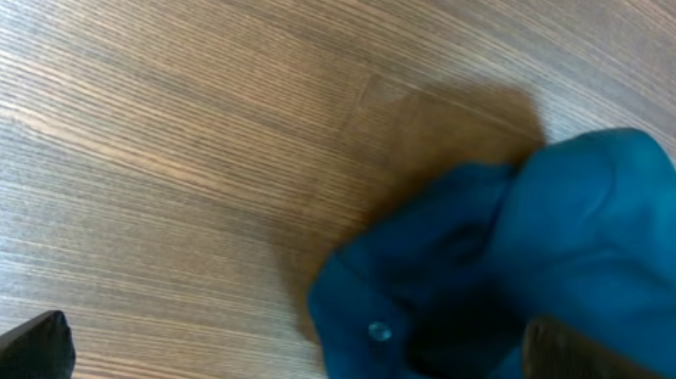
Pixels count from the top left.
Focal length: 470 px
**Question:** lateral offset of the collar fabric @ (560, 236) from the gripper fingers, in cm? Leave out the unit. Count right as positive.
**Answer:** 13.1

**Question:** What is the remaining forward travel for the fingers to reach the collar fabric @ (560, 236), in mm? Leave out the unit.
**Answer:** 125

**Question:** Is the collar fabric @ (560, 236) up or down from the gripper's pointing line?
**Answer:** down

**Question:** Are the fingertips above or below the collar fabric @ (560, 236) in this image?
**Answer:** below

